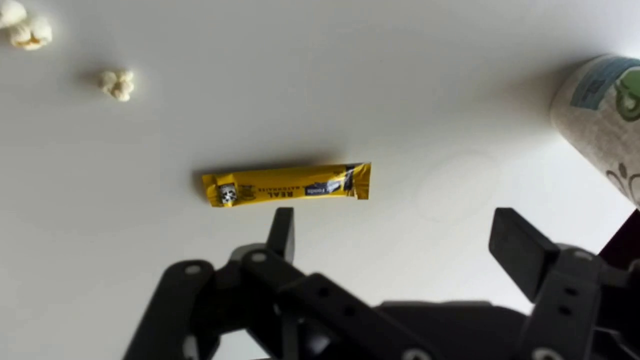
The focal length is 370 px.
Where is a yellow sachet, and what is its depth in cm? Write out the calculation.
Location: (285, 185)
Edge pixels: (204, 190), (369, 180)
Size in the image = sqrt((369 - 204)^2 + (190 - 180)^2) = 165 px
True size: about 10.7 cm
Depth = focal length * true size / size in the image = 370 * 10.7 / 165 = 24.0 cm
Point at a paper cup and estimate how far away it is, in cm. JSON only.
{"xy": [600, 117], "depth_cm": 21.2}
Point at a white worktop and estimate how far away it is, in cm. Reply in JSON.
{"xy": [125, 245], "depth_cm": 26.1}
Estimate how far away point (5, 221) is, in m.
0.232
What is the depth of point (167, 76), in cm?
19.6
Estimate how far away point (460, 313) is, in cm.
9.2
